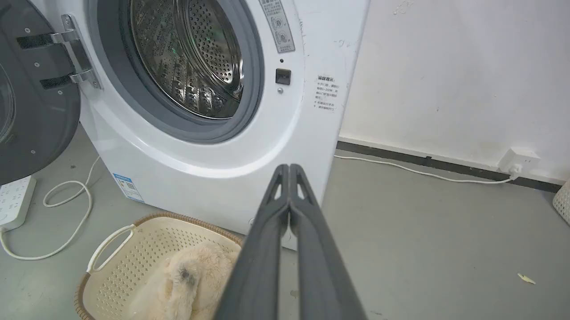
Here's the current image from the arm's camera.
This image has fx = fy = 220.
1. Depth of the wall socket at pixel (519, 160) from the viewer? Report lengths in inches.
29.5 inches
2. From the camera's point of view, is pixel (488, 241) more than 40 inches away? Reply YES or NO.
NO
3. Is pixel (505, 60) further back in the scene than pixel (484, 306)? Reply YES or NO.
YES
